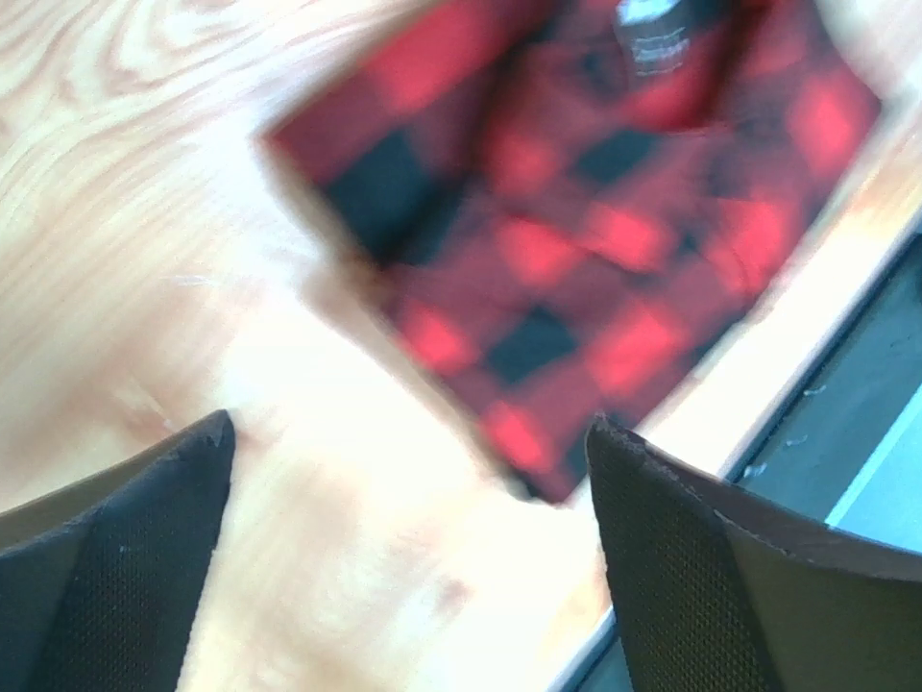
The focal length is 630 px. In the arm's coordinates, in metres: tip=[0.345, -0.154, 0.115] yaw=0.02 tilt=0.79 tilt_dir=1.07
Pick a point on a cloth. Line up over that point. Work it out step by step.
Cloth: at (579, 203)
Where the gripper would land: (289, 350)
Error right in the image ≈ 0.117 m
Error up in the image ≈ 0.057 m
Image right, in the arm's axes = (cos(yaw), sin(yaw)) = (cos(0.02), sin(0.02)) = (1.000, 0.020)
Image up, in the arm's axes = (-sin(yaw), cos(yaw)) = (-0.020, 1.000)
Move = error right · image right + error up · image up = 0.117 · (1.000, 0.020) + 0.057 · (-0.020, 1.000) = (0.116, 0.059) m
Goal = tip + move = (0.345, -0.154) + (0.116, 0.059) = (0.461, -0.095) m
Length of the move = √(0.116² + 0.059²) = 0.130 m
Lined up already (within 0.02 m)? 0.130 ≥ 0.02, so no
